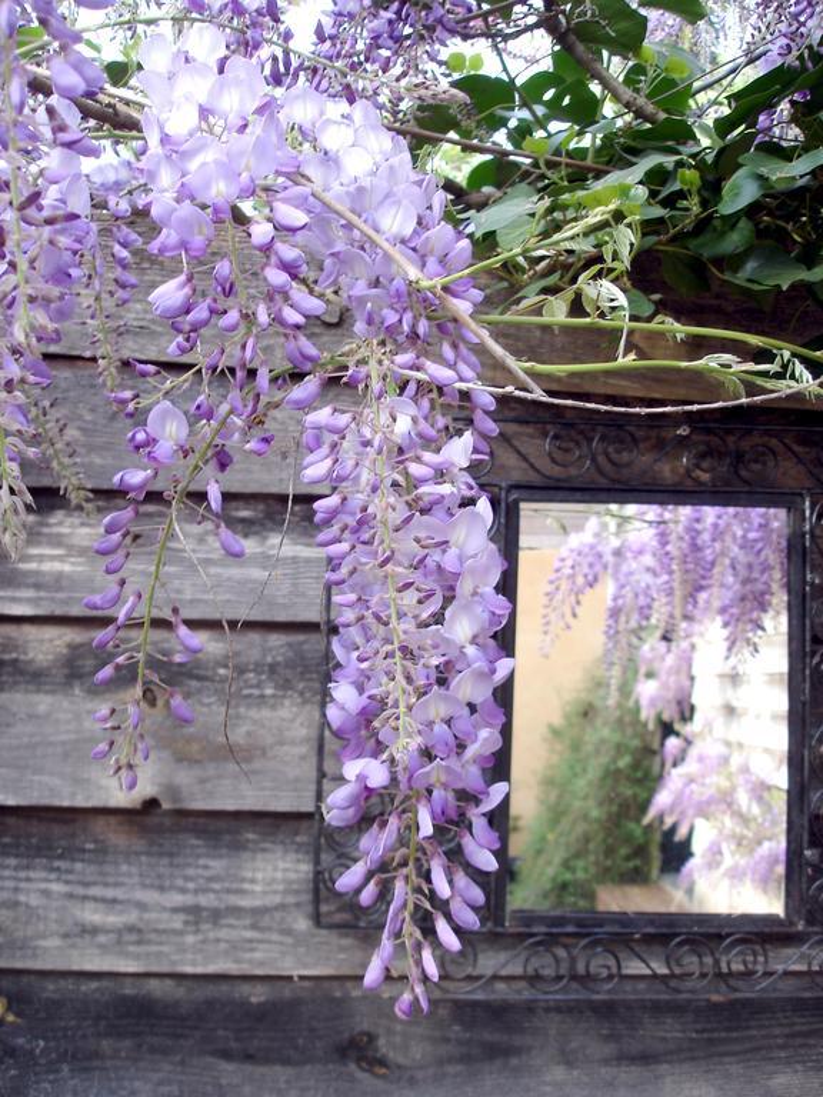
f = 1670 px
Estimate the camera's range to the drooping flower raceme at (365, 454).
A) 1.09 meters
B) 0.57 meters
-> A
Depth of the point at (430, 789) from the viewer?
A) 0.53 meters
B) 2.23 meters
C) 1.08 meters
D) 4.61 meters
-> C
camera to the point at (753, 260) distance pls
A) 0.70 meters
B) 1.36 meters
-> B
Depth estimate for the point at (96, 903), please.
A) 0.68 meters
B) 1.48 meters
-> B
